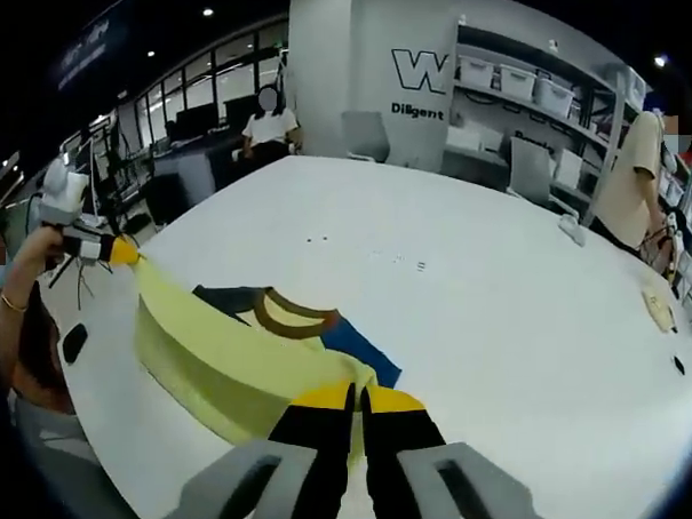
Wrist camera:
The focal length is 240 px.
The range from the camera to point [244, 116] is 9.1 feet.
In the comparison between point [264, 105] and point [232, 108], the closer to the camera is point [264, 105].
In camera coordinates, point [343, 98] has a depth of 6.6 feet.
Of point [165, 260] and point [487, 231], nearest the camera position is point [165, 260].
